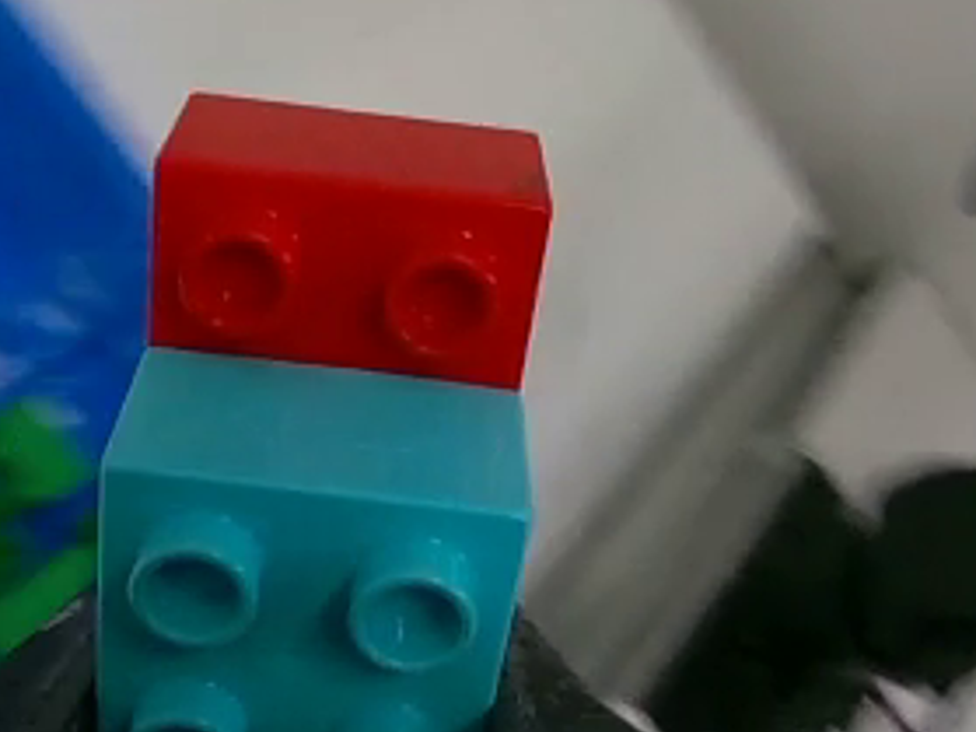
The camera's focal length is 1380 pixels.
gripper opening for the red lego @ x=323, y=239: 3.1cm
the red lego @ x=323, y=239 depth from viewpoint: 11.0cm
